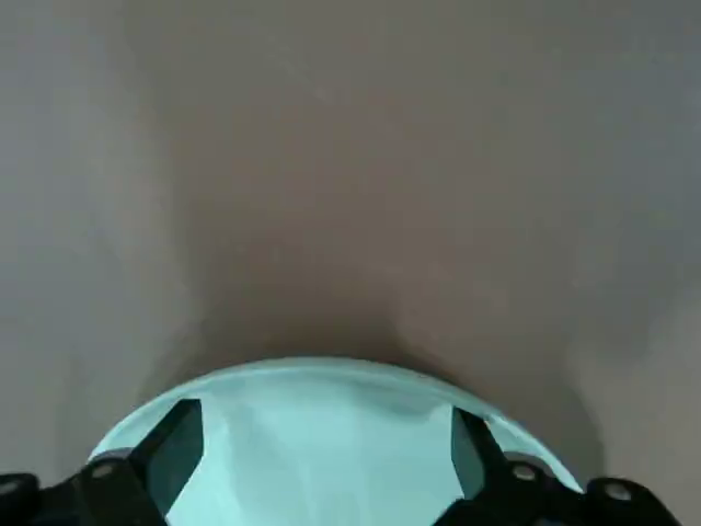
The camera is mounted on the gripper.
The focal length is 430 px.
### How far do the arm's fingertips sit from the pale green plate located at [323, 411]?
Around 0.5 cm to the pale green plate located at [323, 411].

